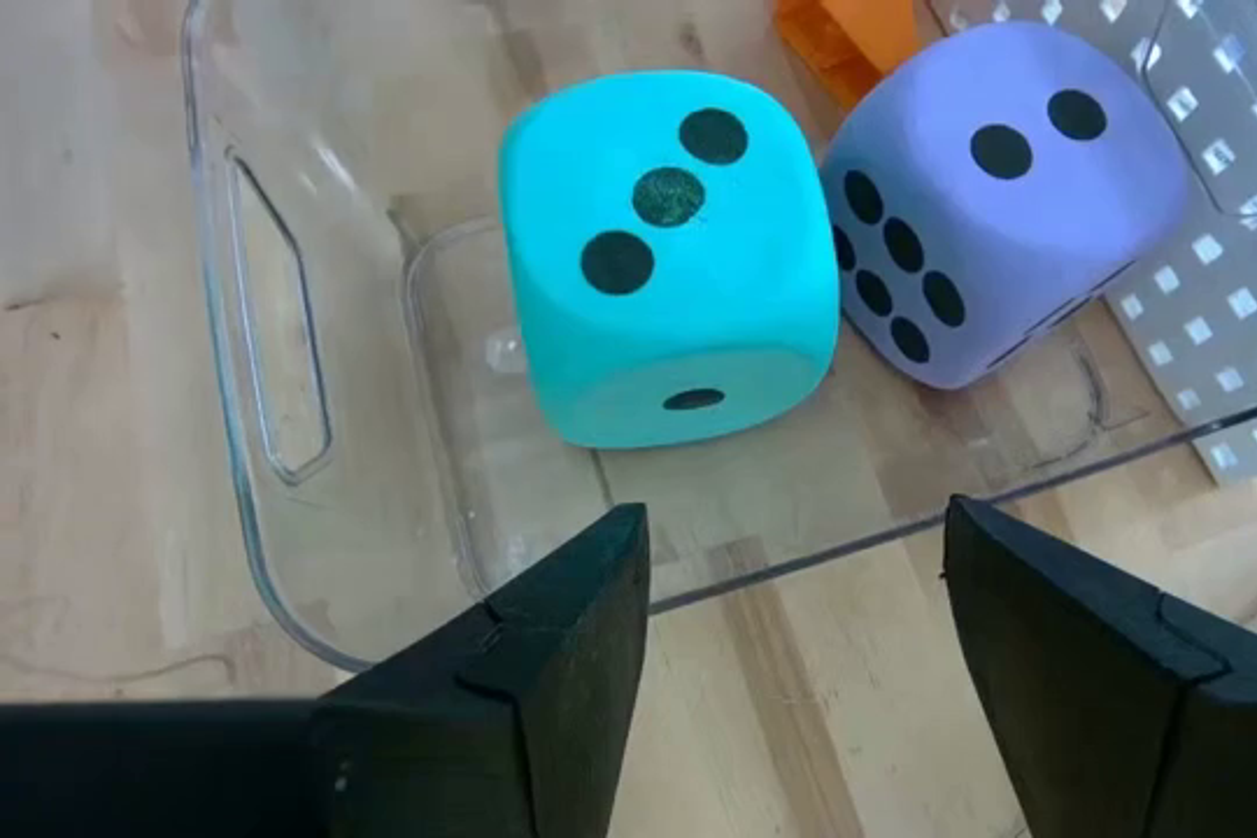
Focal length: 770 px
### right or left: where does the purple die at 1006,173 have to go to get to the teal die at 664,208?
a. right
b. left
b

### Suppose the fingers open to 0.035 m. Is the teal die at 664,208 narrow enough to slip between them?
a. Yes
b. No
b

